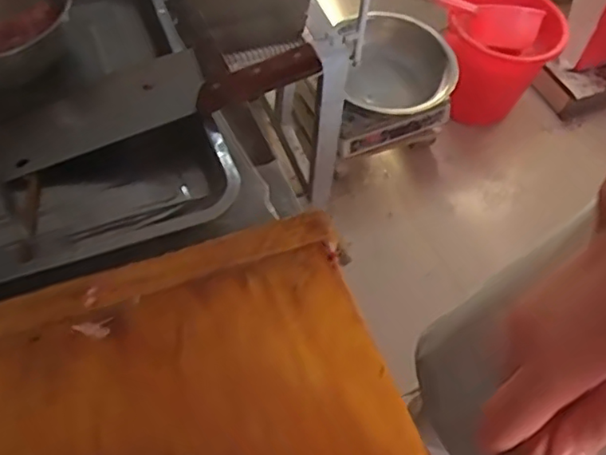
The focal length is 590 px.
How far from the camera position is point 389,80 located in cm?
159.2

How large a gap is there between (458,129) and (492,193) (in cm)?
21.5

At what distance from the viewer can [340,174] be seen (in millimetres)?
1676

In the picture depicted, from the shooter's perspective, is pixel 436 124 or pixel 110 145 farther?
pixel 436 124

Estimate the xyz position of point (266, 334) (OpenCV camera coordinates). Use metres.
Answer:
(-0.027, 0.079, 0.435)

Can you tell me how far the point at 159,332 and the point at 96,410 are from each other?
0.217ft

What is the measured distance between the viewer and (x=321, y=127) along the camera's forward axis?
1284 mm

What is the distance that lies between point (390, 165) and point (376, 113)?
237 millimetres

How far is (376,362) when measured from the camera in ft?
1.408

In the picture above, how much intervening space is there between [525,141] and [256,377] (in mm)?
1611

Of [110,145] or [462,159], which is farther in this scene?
[462,159]

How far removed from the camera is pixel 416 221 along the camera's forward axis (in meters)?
1.648

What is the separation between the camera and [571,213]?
179.6 cm

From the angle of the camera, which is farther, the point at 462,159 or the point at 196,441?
the point at 462,159

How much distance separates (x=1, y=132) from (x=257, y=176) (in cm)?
23.9

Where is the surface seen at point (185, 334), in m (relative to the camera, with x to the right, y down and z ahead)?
(-0.086, 0.078, 0.426)

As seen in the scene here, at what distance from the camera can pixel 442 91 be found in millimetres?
1569

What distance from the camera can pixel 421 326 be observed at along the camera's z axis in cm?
162.2

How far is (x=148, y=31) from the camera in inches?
28.69

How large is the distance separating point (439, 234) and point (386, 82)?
1.468 feet

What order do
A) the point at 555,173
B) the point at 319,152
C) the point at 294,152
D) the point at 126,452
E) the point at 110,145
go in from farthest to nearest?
the point at 555,173 > the point at 294,152 > the point at 319,152 > the point at 110,145 > the point at 126,452

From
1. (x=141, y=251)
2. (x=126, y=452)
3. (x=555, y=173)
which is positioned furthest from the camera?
(x=555, y=173)

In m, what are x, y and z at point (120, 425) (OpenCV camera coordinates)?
(-0.123, 0.133, 0.394)
